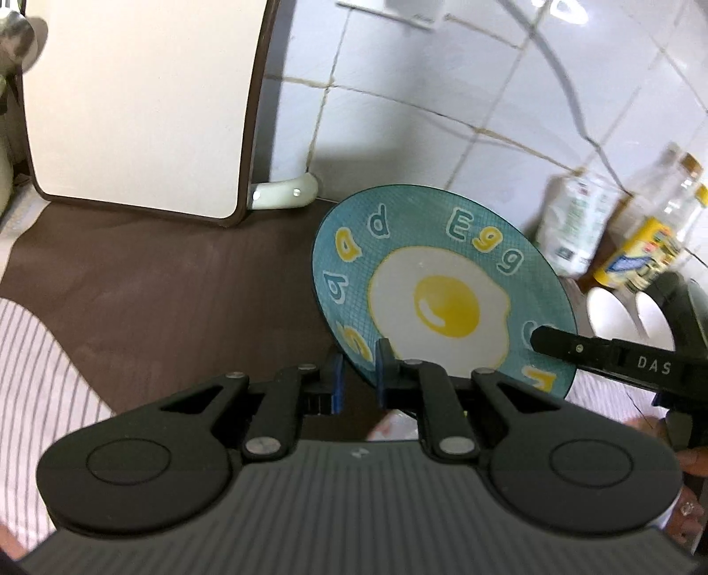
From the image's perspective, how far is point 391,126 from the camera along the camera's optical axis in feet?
1.010

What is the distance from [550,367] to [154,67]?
1.225 ft

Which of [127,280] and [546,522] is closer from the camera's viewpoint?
[546,522]

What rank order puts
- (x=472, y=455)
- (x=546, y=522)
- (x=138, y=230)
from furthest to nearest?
(x=138, y=230) → (x=472, y=455) → (x=546, y=522)

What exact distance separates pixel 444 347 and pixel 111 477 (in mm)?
189

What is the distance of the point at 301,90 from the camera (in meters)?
0.275

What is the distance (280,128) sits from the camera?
0.306 m

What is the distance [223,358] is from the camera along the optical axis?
0.738 ft

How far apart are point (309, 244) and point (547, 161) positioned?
0.932 ft

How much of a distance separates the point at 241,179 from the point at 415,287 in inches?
7.03

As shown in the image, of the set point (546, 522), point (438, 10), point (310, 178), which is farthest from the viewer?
point (310, 178)

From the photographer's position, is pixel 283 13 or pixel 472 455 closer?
pixel 472 455

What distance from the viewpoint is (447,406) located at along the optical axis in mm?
76

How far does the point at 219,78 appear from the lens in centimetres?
21.2

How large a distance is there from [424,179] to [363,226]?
175 mm

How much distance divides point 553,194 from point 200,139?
394 mm

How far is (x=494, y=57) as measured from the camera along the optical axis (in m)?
0.240

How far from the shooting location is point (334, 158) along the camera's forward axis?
0.337 metres

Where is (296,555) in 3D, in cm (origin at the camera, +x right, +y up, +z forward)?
(-0.9, -4.0, 3.4)

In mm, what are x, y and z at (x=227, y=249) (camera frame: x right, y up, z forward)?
(-117, 23, 284)

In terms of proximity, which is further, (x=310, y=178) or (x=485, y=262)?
(x=310, y=178)

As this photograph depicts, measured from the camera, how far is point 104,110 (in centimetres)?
20.8

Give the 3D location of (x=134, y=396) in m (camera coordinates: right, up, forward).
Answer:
(-0.156, -0.085, 0.184)
